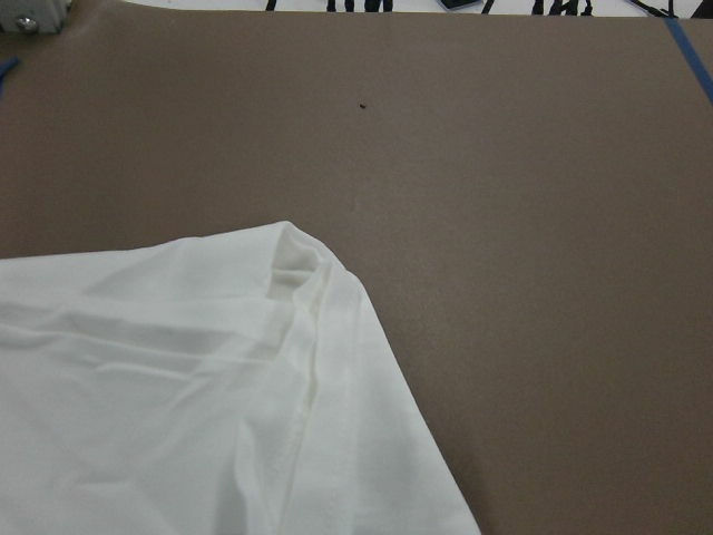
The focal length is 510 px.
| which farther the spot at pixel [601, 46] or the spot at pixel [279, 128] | the spot at pixel [601, 46] |
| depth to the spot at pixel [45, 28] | 27 cm |
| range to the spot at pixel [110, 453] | 18 cm |
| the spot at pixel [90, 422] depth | 18 cm |
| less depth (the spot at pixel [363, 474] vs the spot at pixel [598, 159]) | the spot at pixel [363, 474] |
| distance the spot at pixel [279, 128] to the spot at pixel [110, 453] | 17 cm |
